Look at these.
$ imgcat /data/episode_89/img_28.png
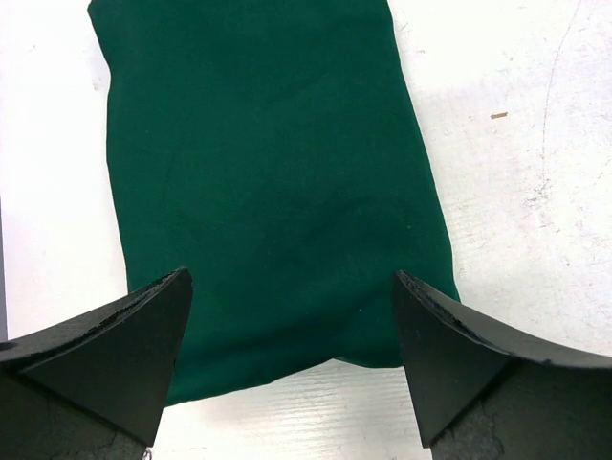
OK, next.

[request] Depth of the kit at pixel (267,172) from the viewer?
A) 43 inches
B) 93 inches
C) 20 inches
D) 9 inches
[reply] D
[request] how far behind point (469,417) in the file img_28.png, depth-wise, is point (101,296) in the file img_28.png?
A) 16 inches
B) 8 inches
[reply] B
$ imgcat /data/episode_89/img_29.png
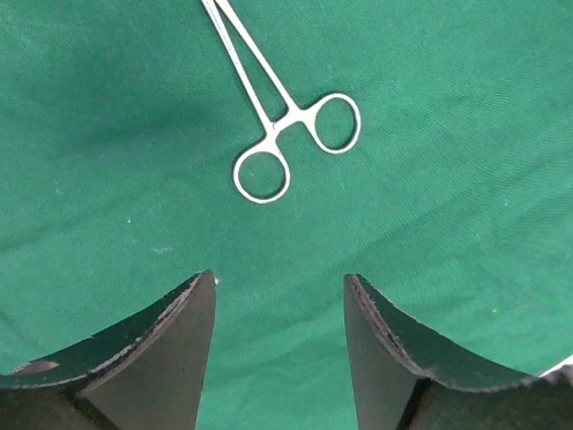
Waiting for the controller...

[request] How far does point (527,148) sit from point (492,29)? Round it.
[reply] 3 inches
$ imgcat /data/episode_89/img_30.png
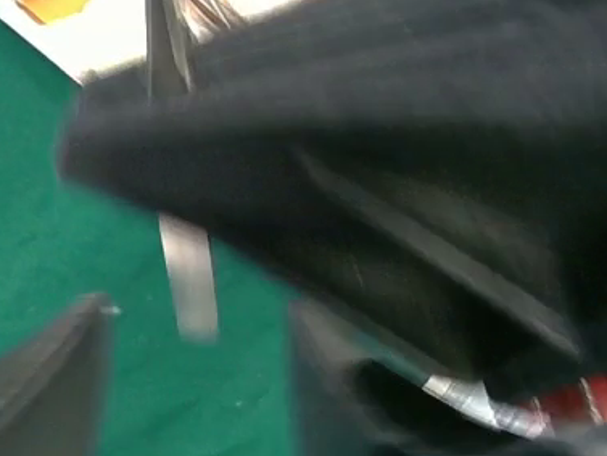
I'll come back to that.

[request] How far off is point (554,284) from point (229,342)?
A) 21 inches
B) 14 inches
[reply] B
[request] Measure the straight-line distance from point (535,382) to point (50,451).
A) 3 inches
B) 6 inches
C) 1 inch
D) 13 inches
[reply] A
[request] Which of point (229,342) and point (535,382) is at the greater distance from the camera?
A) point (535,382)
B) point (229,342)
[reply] B
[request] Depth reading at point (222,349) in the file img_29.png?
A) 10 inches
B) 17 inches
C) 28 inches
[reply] A
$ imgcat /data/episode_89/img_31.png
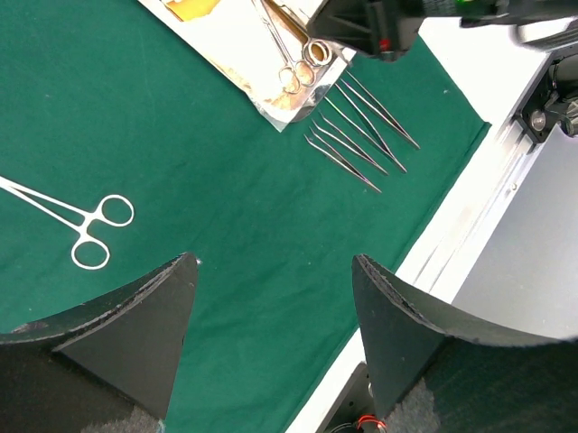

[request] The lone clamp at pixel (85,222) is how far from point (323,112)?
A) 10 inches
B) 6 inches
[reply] A
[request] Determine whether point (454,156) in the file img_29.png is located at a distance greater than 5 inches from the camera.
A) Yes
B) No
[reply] A
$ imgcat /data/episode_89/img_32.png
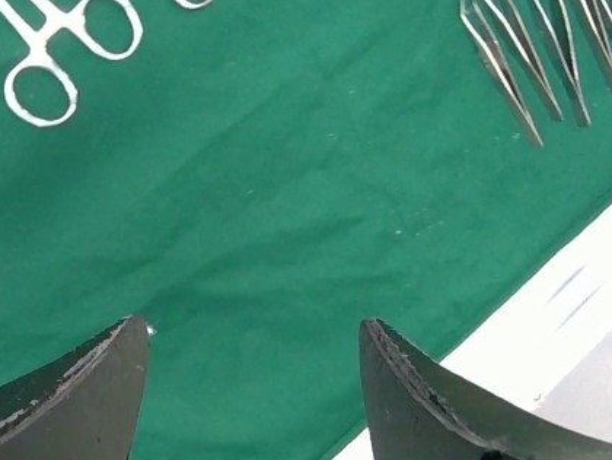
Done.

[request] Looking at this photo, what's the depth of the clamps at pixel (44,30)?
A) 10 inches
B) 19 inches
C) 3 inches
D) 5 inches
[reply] A
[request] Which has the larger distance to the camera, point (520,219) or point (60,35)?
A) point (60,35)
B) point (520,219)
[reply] B
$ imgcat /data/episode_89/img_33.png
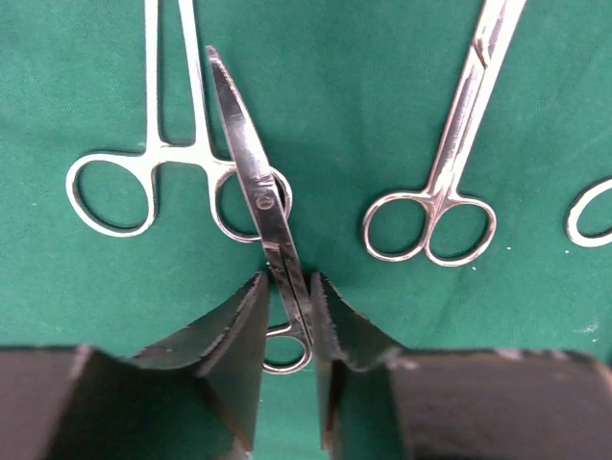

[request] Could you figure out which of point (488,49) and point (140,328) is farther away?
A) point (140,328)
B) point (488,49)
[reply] A
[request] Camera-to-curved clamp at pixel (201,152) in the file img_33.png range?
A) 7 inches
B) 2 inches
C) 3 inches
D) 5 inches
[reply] D
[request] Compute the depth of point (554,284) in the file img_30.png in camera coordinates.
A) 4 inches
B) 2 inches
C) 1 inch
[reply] A
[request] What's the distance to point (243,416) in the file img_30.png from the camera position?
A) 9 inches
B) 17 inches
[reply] B
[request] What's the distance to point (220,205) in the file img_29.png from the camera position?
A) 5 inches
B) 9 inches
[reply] B
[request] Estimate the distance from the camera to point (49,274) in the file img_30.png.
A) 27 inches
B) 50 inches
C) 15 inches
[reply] C
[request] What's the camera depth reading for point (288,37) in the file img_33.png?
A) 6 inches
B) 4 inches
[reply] B
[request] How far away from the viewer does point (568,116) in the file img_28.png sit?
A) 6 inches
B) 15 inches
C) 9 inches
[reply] C
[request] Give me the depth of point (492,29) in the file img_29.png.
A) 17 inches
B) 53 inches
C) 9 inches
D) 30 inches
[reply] C
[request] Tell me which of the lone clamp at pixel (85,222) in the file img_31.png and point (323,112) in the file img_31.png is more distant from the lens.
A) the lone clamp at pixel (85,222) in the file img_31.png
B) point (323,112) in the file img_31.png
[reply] B
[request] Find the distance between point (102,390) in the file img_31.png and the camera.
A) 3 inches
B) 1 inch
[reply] A
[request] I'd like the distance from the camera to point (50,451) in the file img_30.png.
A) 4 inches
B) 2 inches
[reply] A
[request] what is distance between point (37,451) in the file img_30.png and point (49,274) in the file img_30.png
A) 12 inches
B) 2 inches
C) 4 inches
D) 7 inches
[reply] A
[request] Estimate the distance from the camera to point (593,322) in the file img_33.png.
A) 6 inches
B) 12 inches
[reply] A
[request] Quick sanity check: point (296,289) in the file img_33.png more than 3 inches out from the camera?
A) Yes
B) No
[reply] A
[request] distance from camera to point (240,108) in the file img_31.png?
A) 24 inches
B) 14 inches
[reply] B
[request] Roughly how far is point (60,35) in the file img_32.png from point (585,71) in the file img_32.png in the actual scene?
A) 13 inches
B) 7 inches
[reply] A
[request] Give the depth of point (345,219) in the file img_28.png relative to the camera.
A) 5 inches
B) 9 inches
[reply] B
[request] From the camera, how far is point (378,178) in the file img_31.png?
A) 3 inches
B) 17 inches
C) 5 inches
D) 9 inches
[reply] B
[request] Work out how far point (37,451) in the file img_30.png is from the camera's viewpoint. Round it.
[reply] 3 inches
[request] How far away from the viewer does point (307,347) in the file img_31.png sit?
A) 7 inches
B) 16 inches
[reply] B
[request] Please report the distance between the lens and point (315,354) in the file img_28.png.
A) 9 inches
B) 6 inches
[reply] A
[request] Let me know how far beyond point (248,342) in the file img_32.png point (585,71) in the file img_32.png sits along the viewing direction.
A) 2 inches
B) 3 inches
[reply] B
